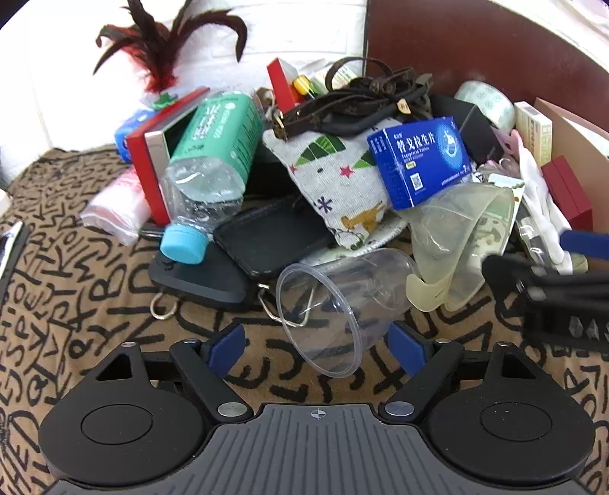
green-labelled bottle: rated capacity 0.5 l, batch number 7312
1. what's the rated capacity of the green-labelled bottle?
0.5 l
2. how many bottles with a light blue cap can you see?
there's one bottle with a light blue cap.
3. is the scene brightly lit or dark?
brightly lit
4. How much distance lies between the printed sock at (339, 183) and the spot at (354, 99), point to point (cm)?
Around 7.7 cm, point to point.
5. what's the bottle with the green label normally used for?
it's normally used for holding water or another drink.
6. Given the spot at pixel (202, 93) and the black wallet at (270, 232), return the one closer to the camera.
It's the black wallet at (270, 232).
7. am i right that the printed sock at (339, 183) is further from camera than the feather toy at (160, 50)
No
